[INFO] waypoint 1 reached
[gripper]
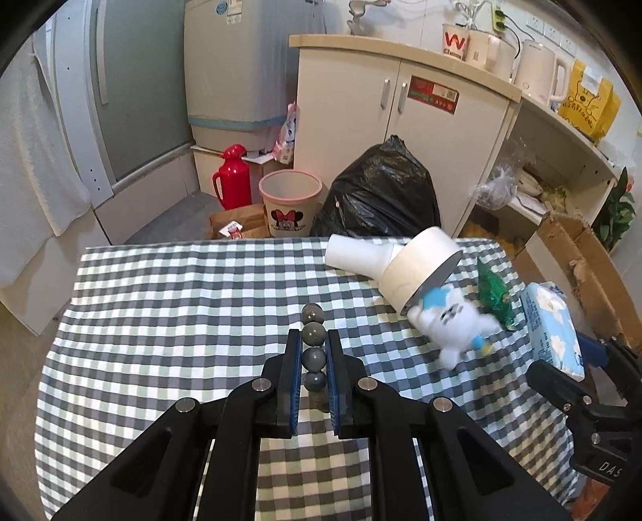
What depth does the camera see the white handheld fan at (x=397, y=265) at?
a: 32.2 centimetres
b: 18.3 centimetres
b: 18.3 centimetres
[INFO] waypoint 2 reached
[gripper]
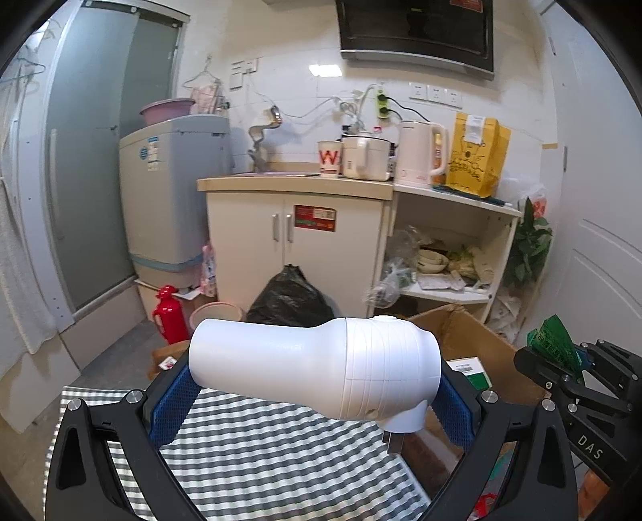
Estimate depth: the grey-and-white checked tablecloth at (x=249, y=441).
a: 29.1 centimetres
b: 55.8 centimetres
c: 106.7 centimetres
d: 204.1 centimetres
a: 29.1 centimetres
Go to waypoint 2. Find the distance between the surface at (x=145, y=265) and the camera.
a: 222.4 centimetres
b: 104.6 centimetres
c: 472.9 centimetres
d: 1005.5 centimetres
b: 104.6 centimetres
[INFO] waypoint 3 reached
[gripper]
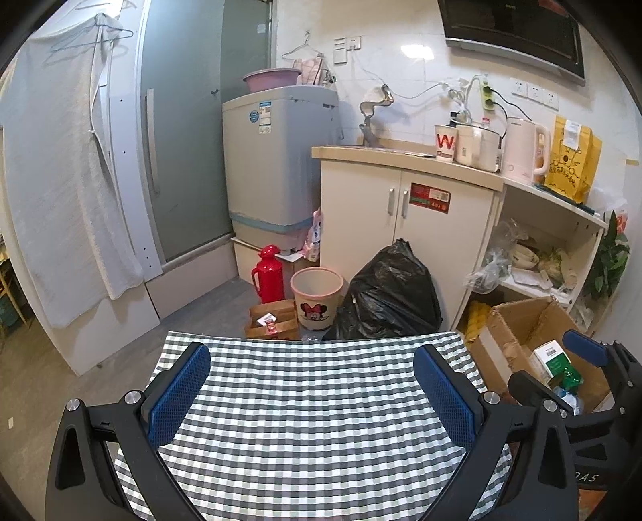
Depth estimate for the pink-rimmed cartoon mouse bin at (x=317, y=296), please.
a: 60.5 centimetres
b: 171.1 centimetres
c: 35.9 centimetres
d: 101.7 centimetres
d: 101.7 centimetres
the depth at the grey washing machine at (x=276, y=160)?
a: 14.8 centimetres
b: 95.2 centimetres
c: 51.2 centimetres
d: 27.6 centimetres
b: 95.2 centimetres
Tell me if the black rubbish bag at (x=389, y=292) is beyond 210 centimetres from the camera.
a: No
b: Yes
a: No
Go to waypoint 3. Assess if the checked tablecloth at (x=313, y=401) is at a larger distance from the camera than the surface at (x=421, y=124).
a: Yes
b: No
b: No
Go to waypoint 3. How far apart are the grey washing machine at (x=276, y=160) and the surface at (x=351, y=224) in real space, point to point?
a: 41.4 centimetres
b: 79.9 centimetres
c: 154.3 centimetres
a: 41.4 centimetres
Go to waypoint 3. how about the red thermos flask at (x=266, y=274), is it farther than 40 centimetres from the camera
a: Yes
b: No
a: Yes
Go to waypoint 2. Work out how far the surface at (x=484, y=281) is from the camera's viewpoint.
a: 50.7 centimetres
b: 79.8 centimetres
b: 79.8 centimetres
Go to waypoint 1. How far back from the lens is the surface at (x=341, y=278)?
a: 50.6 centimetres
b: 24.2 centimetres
b: 24.2 centimetres
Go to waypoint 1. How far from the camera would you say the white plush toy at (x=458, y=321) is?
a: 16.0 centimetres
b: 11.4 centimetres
a: 16.0 centimetres
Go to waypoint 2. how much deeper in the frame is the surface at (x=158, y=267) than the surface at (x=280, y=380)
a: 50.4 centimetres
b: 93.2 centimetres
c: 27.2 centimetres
b: 93.2 centimetres
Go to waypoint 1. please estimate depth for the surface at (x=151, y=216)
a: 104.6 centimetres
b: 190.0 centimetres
a: 104.6 centimetres
